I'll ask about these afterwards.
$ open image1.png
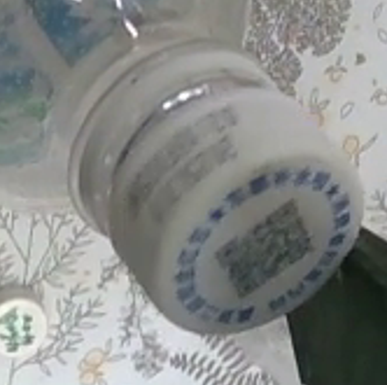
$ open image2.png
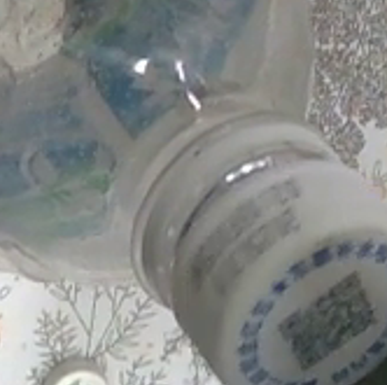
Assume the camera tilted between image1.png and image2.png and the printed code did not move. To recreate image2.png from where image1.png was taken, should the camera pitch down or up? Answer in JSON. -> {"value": "up"}
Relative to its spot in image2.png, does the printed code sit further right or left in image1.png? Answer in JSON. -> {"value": "left"}
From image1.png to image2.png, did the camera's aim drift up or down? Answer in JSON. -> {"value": "up"}
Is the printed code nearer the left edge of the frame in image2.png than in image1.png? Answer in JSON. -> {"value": "no"}
